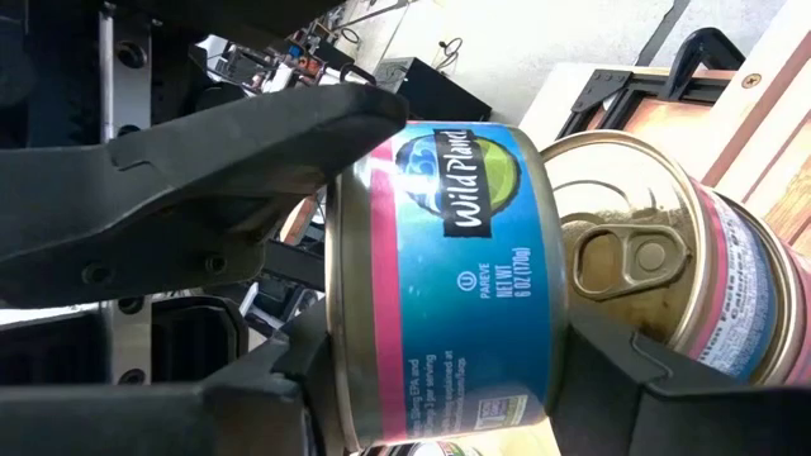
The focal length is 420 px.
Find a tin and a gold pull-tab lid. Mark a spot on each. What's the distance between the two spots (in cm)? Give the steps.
Tin: pixel (446, 279), depth ≈ 7.4 cm
Gold pull-tab lid: pixel (654, 251), depth ≈ 9.6 cm
Gap in the image plane ≈ 5.2 cm
Depth gap = 9.6 - 7.4 = 2.2 cm
Distance = √(gap in the image plane² + depth gap²) = √(5.2² + 2.2²) = 5.6 cm
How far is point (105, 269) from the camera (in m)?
0.077
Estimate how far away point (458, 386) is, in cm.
7.8
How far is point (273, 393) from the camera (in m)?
0.050
